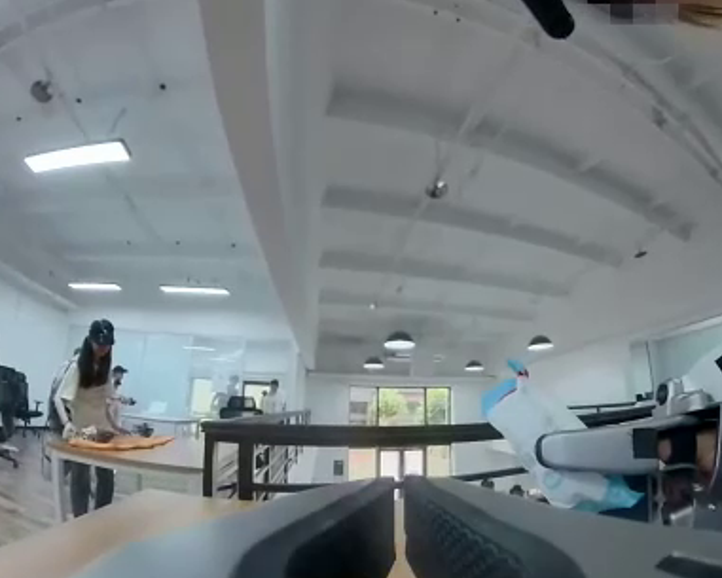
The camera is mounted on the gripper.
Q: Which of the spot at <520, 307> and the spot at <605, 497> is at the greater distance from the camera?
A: spot at <520, 307>
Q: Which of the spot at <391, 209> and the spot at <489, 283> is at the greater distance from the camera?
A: spot at <489, 283>
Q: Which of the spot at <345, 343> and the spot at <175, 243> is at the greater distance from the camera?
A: spot at <345, 343>
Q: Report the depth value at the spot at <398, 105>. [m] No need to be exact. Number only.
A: 2.6
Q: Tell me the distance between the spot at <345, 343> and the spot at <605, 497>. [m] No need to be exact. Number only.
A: 6.8
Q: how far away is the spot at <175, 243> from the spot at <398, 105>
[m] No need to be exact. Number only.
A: 4.6
